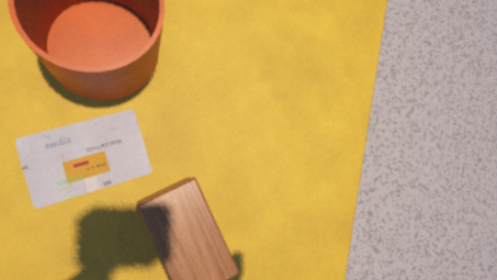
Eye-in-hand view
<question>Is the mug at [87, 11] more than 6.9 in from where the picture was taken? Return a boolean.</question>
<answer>true</answer>
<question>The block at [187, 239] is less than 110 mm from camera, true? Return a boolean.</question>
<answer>false</answer>
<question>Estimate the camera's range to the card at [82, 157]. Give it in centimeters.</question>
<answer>approx. 32.9 cm</answer>
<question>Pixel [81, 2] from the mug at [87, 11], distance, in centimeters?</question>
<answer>approx. 0.8 cm</answer>
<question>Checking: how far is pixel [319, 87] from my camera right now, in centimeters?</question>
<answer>approx. 38.4 cm</answer>
